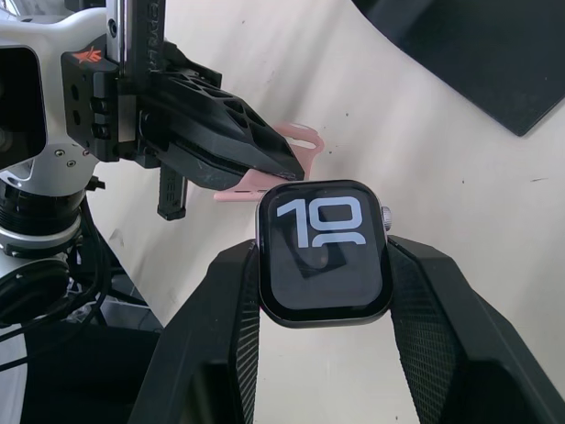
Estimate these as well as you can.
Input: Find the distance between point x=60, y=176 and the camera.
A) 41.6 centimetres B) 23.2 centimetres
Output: B)
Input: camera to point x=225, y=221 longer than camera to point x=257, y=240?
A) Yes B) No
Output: A)
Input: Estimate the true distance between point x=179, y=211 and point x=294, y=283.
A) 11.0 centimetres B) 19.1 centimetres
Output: A)
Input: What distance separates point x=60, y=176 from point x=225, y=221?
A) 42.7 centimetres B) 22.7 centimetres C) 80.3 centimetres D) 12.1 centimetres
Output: D)
